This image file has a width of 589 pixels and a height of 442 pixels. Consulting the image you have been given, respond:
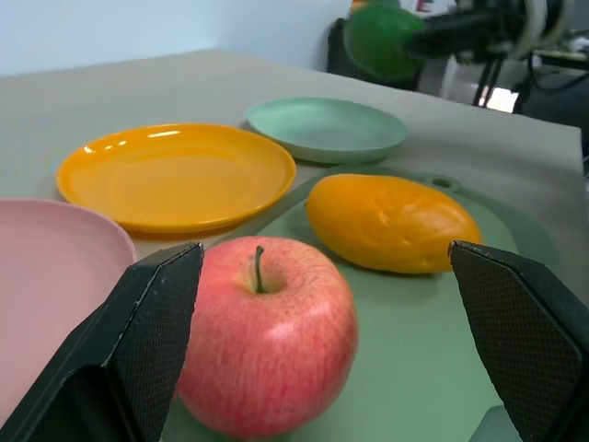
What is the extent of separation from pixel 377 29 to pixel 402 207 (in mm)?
181

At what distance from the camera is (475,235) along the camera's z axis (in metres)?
0.21

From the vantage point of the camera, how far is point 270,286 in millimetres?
137

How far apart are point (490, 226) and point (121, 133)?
13.65 inches

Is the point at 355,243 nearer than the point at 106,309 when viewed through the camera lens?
No

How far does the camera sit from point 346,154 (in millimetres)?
364

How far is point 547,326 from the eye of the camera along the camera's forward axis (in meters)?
0.06

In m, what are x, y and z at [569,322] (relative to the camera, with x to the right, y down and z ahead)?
(0.046, 0.017, 0.060)

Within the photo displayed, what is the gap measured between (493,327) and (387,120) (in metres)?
0.41

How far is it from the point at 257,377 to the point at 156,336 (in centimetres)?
4.8

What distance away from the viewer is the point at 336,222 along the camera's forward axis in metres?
0.22

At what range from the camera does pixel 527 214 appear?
31.6 centimetres

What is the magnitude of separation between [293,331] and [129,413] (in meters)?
0.06

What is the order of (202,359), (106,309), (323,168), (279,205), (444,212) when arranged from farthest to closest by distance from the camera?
(323,168) → (279,205) → (444,212) → (202,359) → (106,309)

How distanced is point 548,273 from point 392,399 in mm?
115

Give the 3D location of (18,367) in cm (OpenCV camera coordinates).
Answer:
(-12.7, 6.7, 16.5)

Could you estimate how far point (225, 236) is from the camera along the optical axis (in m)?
0.26

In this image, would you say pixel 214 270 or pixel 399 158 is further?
pixel 399 158

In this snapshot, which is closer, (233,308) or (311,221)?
(233,308)

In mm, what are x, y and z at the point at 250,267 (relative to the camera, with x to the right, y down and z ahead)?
(-17, 18, 142)

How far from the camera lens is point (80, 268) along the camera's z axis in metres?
0.22

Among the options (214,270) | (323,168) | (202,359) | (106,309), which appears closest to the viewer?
(106,309)

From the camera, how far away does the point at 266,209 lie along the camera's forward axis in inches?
11.53
